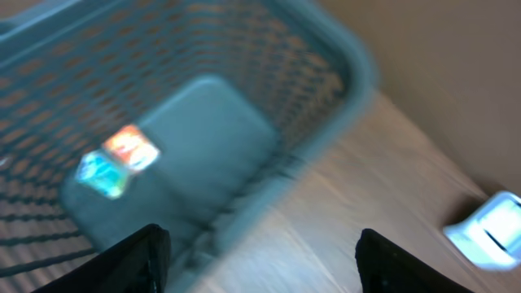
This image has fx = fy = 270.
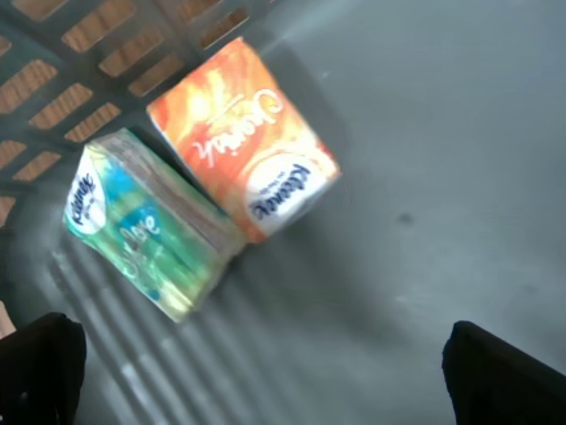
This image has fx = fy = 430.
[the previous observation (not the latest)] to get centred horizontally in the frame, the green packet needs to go right.
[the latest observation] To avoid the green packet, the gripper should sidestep right.
